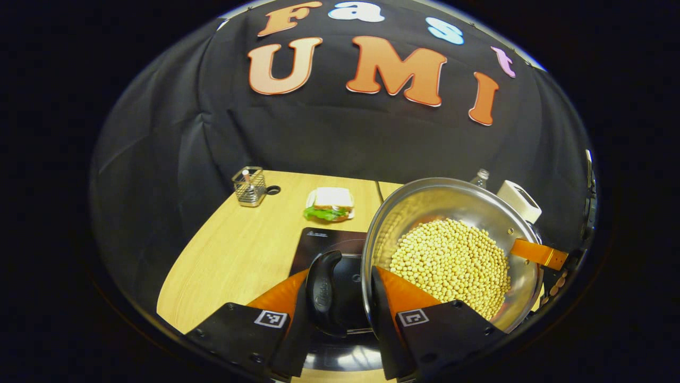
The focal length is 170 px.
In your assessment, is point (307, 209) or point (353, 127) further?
point (353, 127)

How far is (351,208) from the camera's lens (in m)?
0.479

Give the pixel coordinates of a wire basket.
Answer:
[249,185]

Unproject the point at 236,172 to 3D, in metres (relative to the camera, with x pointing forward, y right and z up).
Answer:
(0.703, -0.492, 0.117)

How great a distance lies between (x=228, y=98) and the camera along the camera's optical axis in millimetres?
515

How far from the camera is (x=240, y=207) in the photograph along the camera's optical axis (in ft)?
1.562

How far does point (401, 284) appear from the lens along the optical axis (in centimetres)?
9.9

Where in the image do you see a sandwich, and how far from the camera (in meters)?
(330,204), 0.465 meters

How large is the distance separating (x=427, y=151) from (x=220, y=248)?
78.4cm

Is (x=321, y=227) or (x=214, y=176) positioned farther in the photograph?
(x=214, y=176)

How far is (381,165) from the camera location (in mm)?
666

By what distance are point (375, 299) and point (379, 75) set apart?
2.144ft

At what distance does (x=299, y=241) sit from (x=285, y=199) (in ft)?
0.678

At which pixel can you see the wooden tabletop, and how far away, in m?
(239, 250), 0.340 m

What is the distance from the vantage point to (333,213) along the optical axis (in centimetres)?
45.1

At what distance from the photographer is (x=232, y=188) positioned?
28.04 inches

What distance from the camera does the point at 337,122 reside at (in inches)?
22.71

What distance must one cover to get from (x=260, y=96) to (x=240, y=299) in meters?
0.750

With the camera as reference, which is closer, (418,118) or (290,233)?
(290,233)

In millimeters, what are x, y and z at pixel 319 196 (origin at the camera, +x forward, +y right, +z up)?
(498, -58, -10)
